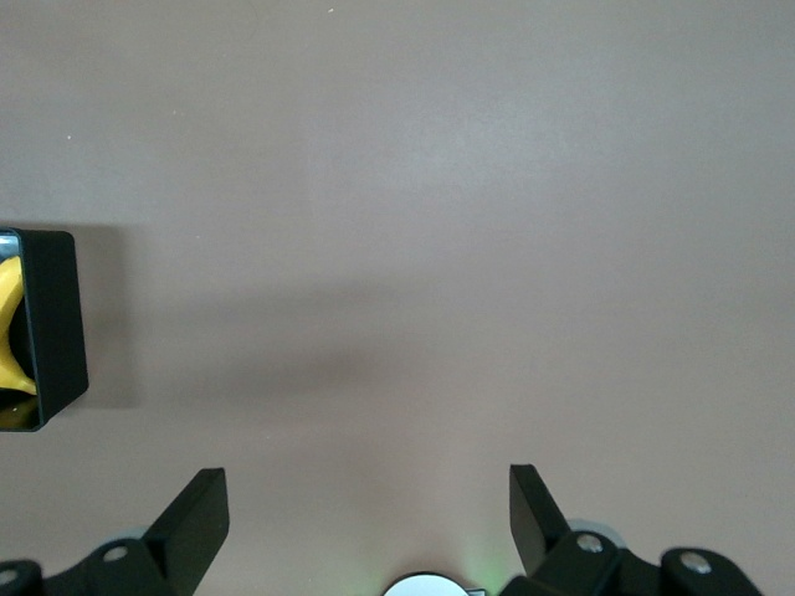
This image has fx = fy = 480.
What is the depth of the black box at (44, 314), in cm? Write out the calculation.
Actual size ≈ 23.0 cm
Edge pixels: (44, 231), (44, 424)
Size in pixels = 424 - 231 = 193 px
Distance from the camera = focal length · actual size / size in pixels = 480 · 23.0 / 193 = 57.2 cm
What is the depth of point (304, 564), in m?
0.72
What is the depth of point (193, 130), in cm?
59.6
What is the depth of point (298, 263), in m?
0.63
